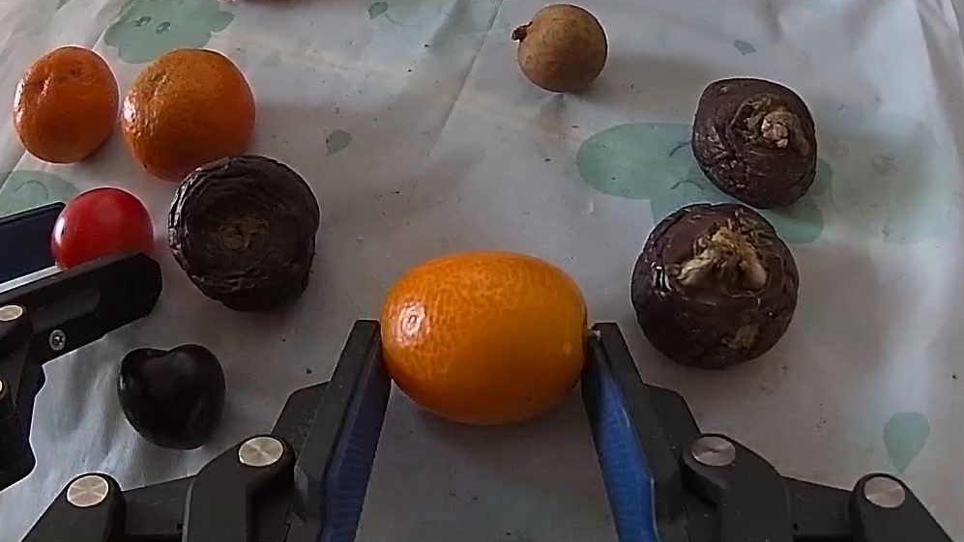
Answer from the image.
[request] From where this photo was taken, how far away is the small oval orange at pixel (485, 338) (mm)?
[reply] 101 mm.
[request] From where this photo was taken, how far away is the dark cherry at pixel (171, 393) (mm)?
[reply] 113 mm.
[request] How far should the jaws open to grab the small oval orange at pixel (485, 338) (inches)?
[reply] 1.5 in.
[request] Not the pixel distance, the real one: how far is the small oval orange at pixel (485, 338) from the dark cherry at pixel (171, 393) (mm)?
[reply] 72 mm.
